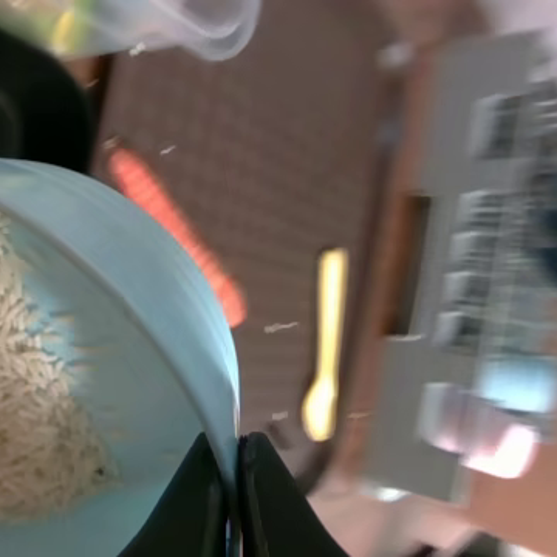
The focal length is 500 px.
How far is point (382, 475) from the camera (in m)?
0.503
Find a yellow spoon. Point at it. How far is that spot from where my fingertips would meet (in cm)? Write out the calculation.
Where the fingertips would meet: pixel (221, 457), depth ≈ 9.5 cm
Yellow spoon: pixel (321, 396), depth ≈ 42.4 cm
Forward = object depth − fingertip depth = 42.4 − 9.5 = 32.9 cm
Right of the fingertips ≈ 8.1 cm
Down from the fingertips ≈ 6.5 cm
Total distance = √(forward² + right² + down²) = √(32.9² + 8.1² + 6.5²) = 34.5 cm
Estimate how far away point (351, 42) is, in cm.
40.5
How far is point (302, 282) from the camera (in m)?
0.394
